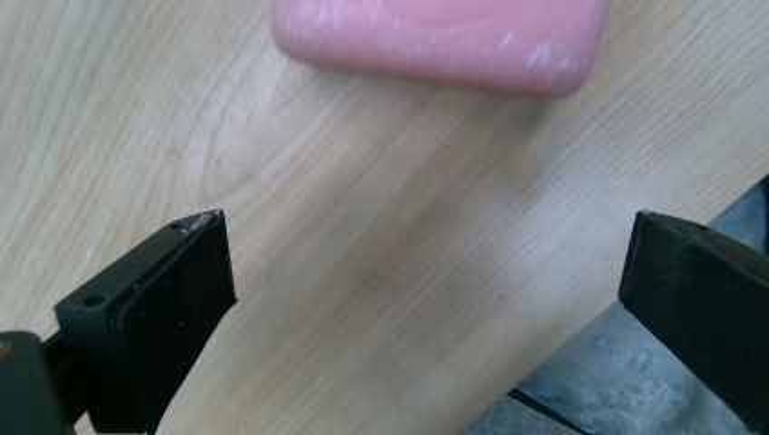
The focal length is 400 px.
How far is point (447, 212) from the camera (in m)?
0.127
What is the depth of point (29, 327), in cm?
14.8
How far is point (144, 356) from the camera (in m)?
0.062
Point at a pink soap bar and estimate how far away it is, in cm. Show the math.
Location: (515, 46)
Opposite edges: (280, 48), (597, 48)
Apparent size = 597 − 280 = 317 px
Physical size ≈ 7.2 cm
Distance = focal length × physical size / apparent size = 400 × 7.2 / 317 = 9.1 cm
